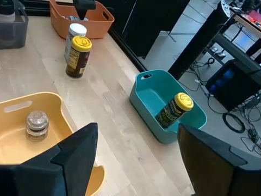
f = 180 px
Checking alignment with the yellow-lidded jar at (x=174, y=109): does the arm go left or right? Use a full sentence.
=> Measured against the claw, the yellow-lidded jar at (x=174, y=109) lies right.
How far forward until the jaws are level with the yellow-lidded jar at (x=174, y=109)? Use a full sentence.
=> The yellow-lidded jar at (x=174, y=109) lies ahead of the gripper tips, along the gripper axis, by 30.6 centimeters.
